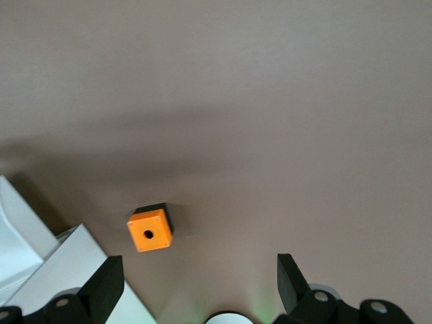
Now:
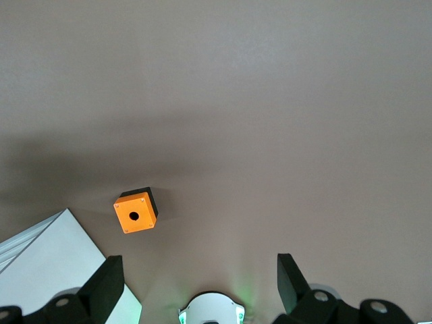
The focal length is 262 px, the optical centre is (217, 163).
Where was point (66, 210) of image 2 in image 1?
[80, 224]
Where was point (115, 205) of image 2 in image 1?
[129, 223]
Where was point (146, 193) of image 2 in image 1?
[161, 210]
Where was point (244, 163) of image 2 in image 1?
[265, 179]
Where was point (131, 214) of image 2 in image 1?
[145, 232]
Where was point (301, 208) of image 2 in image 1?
[327, 227]
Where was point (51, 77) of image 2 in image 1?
[65, 90]
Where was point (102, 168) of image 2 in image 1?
[116, 183]
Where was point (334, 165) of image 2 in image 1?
[364, 181]
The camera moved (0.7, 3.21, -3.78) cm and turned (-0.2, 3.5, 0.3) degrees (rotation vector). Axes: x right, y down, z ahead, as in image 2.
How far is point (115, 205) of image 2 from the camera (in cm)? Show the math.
Match in image 1: (129, 223)
Lens distortion: small
Corrected for the turn = (129, 223) rotated by (0.2, -3.5, -0.3) degrees = (111, 224)
Parallax in y = 224 − 205 = 19 px
Pixels from centre = 224 − 163 = 61 px
Depth = (focal length × move down − pixels from centre × move ahead) / parallax = (262 × 3.21 − 61 × (-3.78)) / 19 = (841.02 − (-230.58)) / 19 = 1071.6 / 19 = 56.4 cm
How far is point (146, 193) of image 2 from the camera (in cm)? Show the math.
Match in image 1: (161, 210)
Lens distortion: small
Corrected for the turn = (161, 210) rotated by (0.2, -3.5, -0.3) degrees = (144, 210)
Parallax in y = 210 − 193 = 17 px
Pixels from centre = 210 − 163 = 47 px
Depth = (focal length × move down − pixels from centre × move ahead) / parallax = (262 × 3.21 − 47 × (-3.78)) / 17 = (841.02 − (-177.66)) / 17 = 1018.68 / 17 = 59.9 cm
